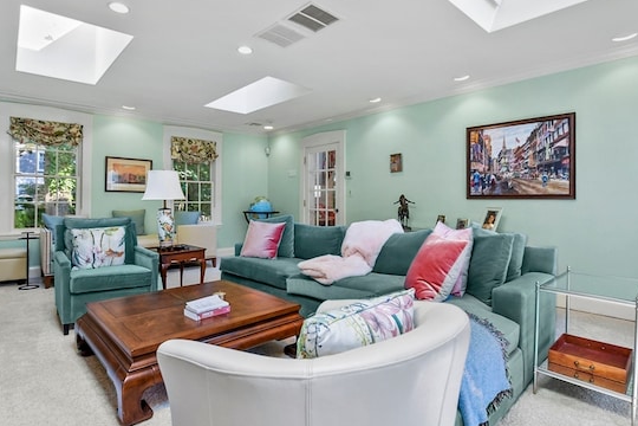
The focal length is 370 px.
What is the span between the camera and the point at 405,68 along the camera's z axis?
3.85 meters

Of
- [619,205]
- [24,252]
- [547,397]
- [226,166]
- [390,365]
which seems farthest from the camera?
[226,166]

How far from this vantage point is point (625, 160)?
10.8 ft

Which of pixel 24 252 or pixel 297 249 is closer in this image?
pixel 297 249

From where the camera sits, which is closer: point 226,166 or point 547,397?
point 547,397

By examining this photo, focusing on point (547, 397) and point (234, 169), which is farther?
point (234, 169)

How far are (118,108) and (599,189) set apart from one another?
6.22 metres

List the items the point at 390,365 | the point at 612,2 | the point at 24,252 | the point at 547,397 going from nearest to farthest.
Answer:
1. the point at 390,365
2. the point at 547,397
3. the point at 612,2
4. the point at 24,252

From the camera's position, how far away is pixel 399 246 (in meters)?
3.00

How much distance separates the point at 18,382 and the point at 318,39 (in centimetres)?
319

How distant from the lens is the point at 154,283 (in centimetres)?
340

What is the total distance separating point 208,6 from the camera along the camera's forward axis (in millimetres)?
2725

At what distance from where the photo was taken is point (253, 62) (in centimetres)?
378

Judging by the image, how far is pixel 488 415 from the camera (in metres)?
1.38

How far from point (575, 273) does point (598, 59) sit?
232 centimetres

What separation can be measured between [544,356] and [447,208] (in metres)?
2.55

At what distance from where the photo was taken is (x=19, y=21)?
10.0ft

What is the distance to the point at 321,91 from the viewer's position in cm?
471

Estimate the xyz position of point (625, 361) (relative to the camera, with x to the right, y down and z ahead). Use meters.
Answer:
(1.63, 0.79, 1.88)

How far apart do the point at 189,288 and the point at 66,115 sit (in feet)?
13.8

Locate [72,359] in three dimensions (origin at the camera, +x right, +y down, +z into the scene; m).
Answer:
(-1.63, 0.97, 2.47)

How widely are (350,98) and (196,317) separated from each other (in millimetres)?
3766

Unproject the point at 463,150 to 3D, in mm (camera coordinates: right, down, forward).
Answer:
(1755, -748, 4425)
